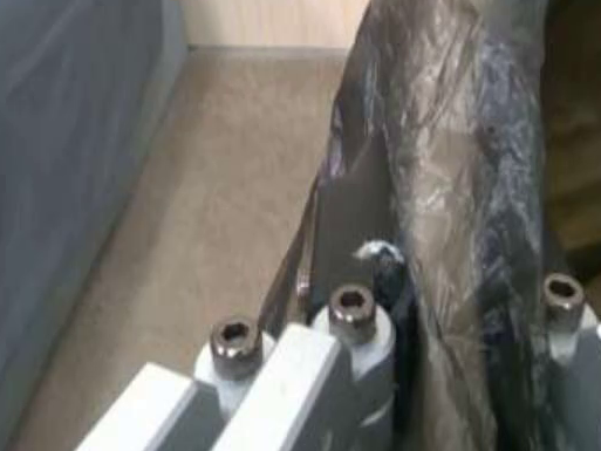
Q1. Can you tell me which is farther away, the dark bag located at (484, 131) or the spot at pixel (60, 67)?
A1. spot at pixel (60, 67)

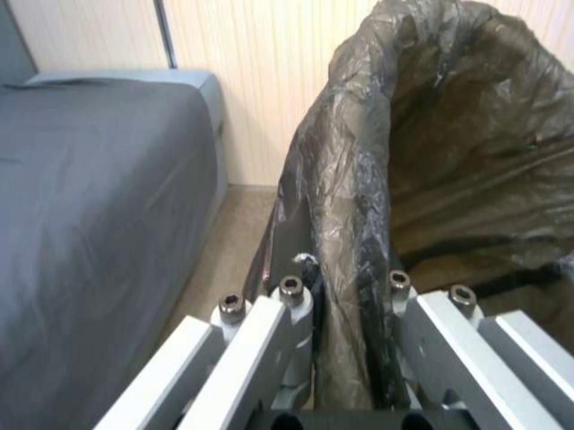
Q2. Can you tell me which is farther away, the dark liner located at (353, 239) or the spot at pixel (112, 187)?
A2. spot at pixel (112, 187)

